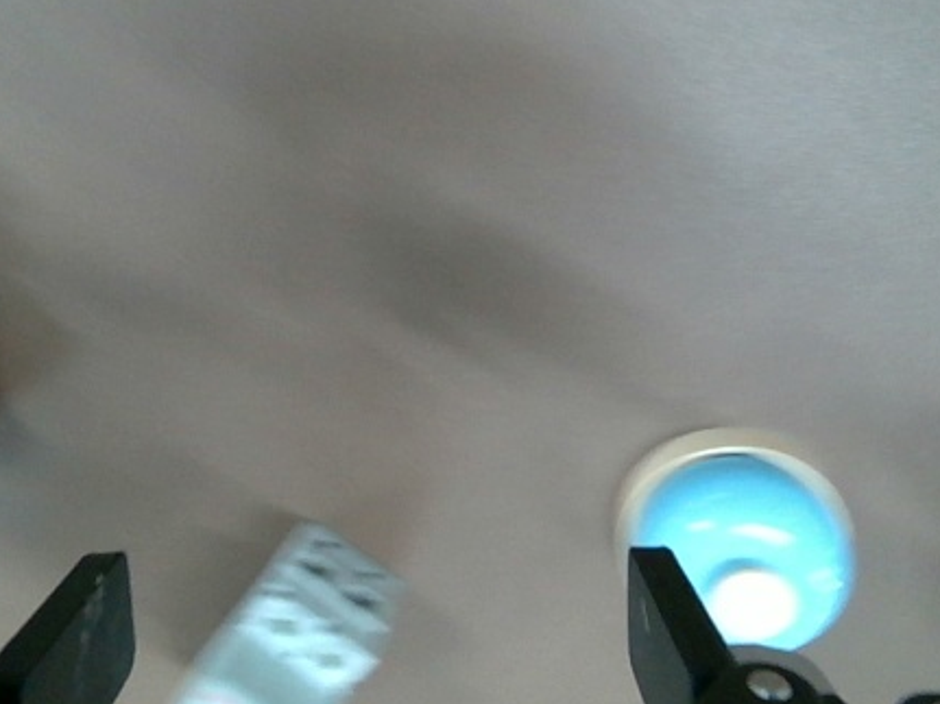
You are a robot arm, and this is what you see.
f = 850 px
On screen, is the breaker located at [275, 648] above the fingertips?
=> no
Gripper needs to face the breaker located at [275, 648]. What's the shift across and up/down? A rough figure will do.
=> left by 35 mm, then down by 64 mm
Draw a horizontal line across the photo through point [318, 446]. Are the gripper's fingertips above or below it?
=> below
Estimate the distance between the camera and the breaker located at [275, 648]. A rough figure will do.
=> 246 mm
